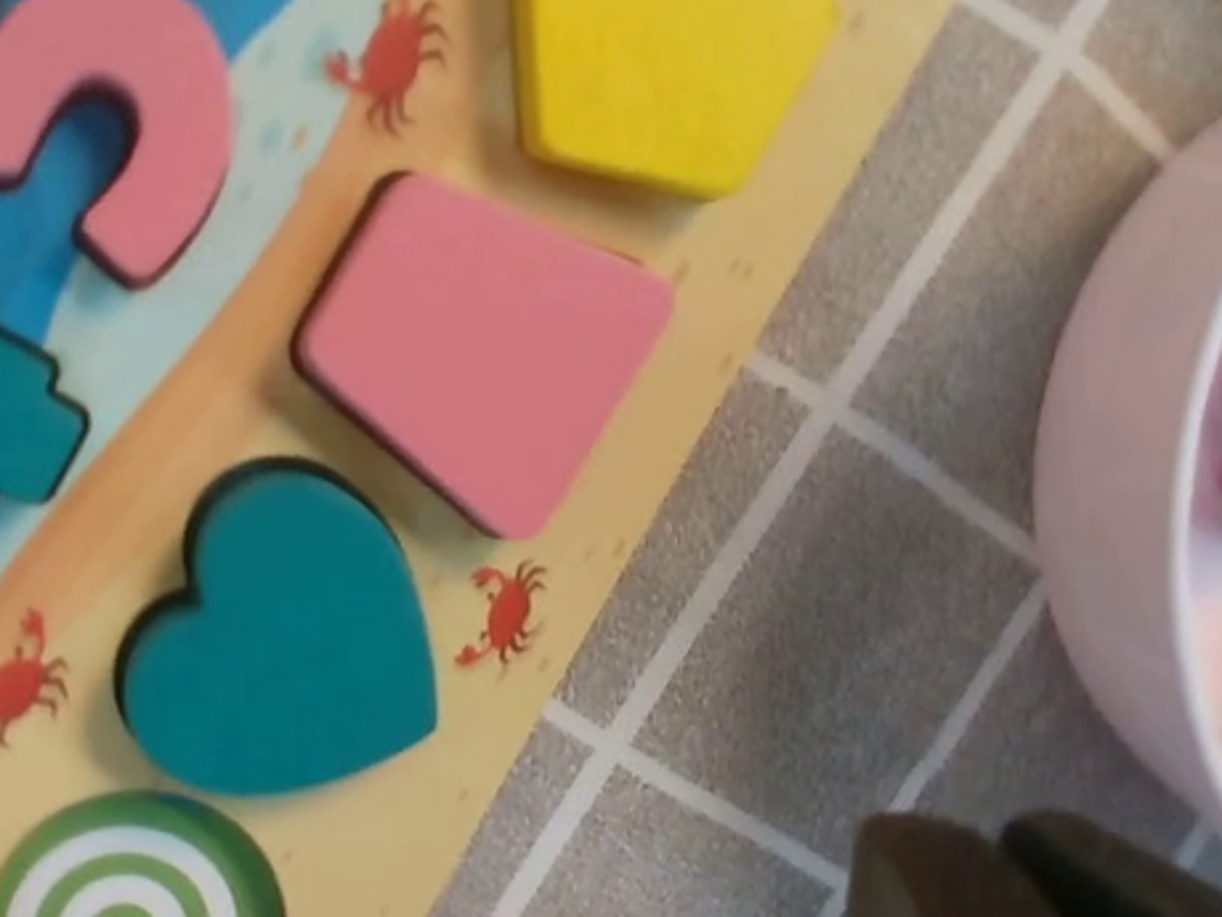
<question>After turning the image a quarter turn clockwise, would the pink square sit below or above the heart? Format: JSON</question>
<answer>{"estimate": "below"}</answer>
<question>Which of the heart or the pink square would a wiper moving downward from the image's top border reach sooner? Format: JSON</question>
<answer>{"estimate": "the pink square"}</answer>
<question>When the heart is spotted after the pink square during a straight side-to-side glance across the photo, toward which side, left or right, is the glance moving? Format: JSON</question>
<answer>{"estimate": "left"}</answer>
